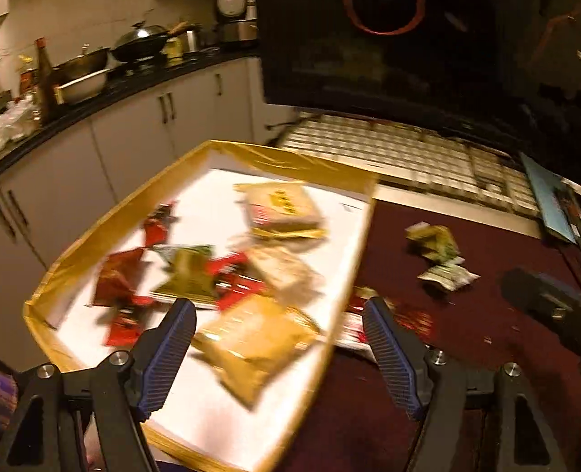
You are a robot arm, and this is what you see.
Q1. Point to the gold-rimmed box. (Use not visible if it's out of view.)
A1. (292, 161)

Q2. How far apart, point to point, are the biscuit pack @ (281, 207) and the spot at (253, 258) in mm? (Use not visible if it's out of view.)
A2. 65 millimeters

